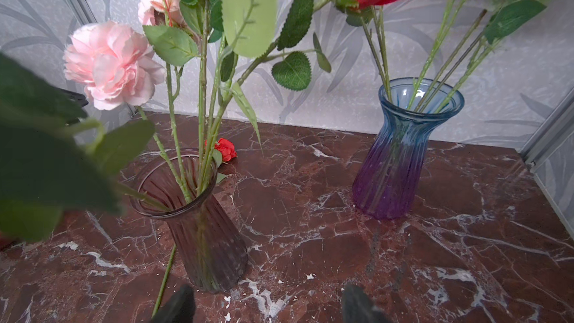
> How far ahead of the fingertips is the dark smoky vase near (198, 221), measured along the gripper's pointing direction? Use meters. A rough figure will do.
0.15 meters
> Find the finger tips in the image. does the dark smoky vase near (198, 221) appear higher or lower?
higher
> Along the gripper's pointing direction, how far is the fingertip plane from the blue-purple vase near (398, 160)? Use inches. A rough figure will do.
10 inches
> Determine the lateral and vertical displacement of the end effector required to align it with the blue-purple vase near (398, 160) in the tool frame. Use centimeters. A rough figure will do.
right: 21 centimeters and down: 6 centimeters
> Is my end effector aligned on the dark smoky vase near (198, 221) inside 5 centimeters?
no
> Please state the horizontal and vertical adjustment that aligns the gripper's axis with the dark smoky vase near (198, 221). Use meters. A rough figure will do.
left: 0.08 meters and down: 0.08 meters
